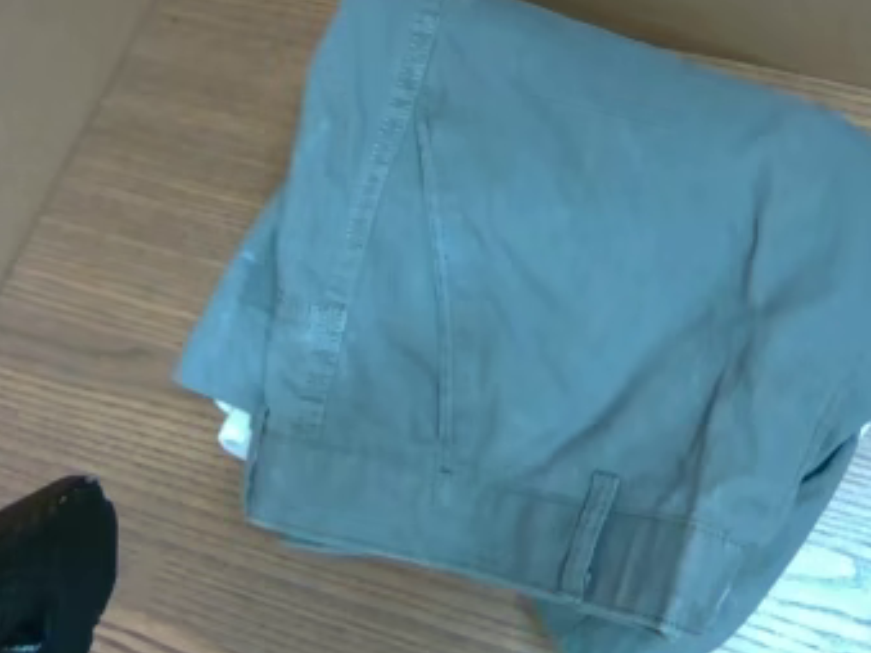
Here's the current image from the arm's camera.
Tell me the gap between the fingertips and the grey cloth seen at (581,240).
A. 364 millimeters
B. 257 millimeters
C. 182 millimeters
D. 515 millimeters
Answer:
B
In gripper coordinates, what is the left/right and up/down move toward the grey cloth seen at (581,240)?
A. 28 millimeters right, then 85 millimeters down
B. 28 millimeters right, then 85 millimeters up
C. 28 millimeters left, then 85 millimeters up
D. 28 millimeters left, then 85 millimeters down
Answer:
A
